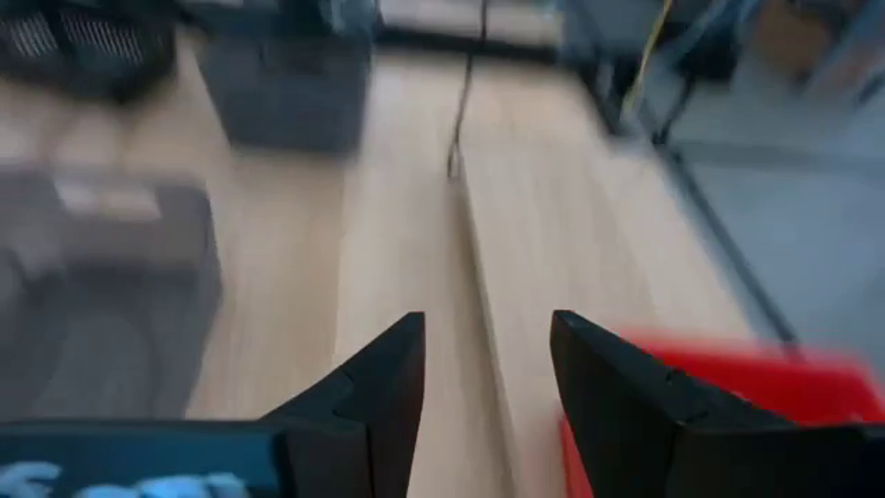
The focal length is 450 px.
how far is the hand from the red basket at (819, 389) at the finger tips 224 mm
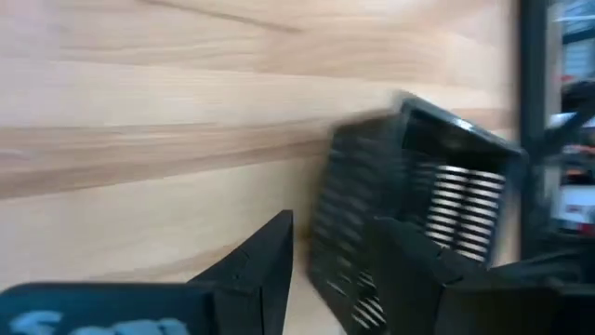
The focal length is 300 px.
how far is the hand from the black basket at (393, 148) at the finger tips 59 mm
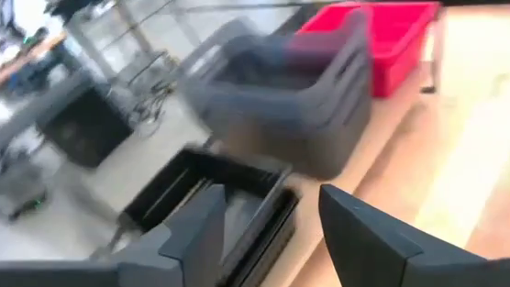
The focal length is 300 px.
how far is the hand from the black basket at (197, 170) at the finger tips 276 mm
